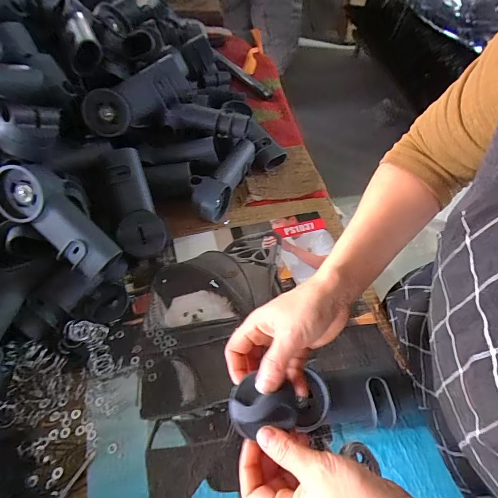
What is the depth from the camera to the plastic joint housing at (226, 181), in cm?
56.1
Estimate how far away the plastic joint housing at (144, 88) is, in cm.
50.7
